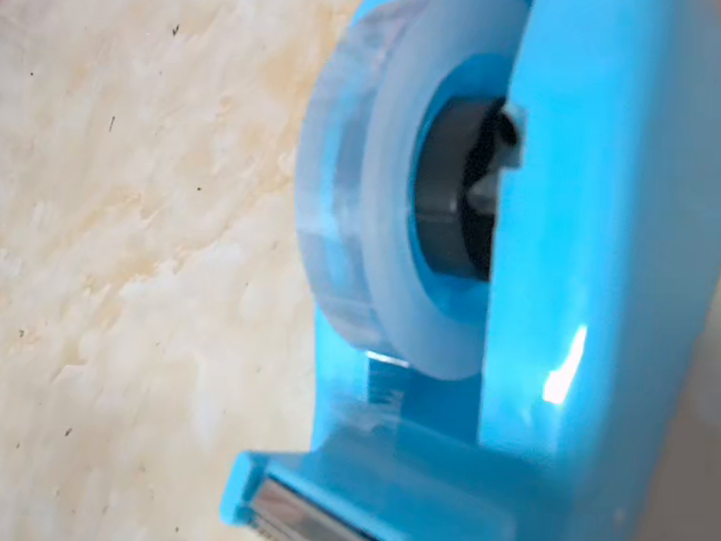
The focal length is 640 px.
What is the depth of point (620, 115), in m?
0.077
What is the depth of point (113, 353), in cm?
22.6
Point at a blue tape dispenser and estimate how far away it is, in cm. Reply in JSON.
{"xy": [528, 150], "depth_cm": 8.1}
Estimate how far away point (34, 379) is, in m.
0.266
